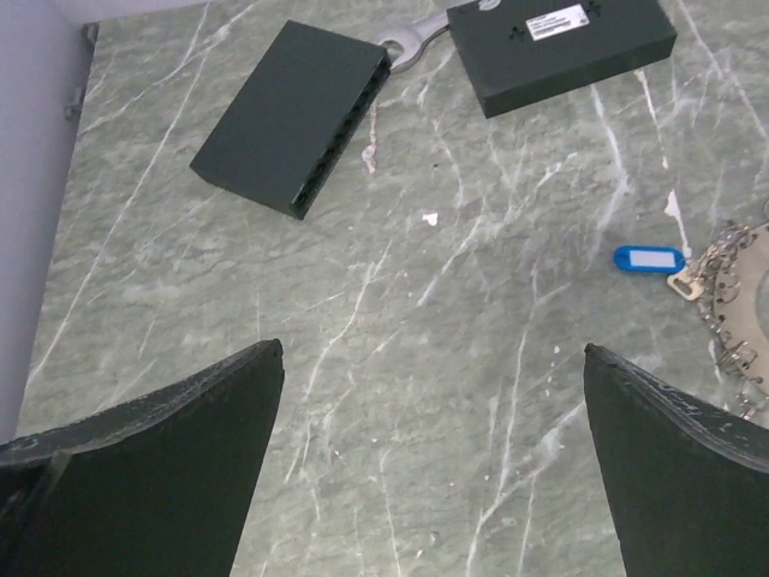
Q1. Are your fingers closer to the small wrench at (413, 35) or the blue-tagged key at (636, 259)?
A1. The blue-tagged key is the nearer one.

